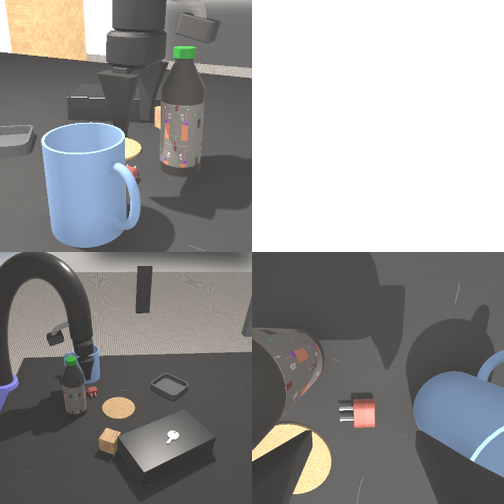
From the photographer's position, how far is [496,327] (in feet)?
0.682

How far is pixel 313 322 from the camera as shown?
188 millimetres

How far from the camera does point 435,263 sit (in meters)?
0.186

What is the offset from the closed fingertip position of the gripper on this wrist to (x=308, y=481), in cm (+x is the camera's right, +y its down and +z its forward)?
(-8.0, 8.9, 9.9)

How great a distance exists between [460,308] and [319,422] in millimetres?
201

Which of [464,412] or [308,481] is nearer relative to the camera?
[464,412]

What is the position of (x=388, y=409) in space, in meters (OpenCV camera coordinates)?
(0.012, 0.038, 0.220)

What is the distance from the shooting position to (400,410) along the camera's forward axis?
0.728 feet

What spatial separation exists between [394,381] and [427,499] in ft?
0.583

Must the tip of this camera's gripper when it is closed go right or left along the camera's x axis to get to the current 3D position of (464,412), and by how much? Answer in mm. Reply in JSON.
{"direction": "right", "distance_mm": 73}

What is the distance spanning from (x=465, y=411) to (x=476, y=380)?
5.3cm

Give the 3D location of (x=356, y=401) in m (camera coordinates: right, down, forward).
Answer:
(-0.024, 0.026, 0.200)

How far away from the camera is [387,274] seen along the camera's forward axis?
0.603ft

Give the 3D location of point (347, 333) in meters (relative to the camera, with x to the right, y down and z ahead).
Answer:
(-0.033, -0.047, 0.194)

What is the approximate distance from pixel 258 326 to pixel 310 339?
0.207ft

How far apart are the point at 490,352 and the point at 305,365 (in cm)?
19.8

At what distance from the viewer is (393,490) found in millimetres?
251

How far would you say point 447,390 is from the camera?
0.572 ft

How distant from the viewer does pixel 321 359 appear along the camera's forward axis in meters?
0.178

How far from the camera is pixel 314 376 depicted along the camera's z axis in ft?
0.505

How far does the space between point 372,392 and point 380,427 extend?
0.149 ft
